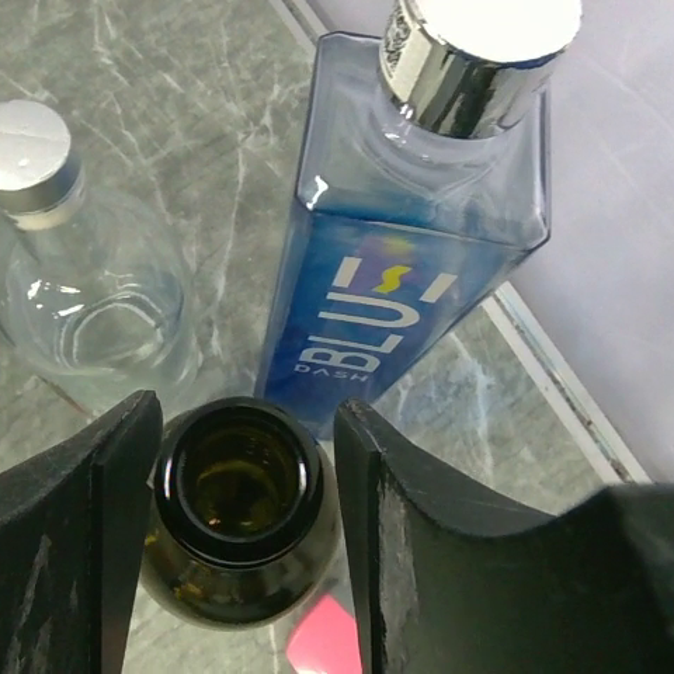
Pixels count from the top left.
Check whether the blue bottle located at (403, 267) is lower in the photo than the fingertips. no
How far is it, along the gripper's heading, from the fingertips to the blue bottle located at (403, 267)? 31 mm
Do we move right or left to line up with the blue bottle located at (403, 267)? right
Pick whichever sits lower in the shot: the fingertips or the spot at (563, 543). the spot at (563, 543)
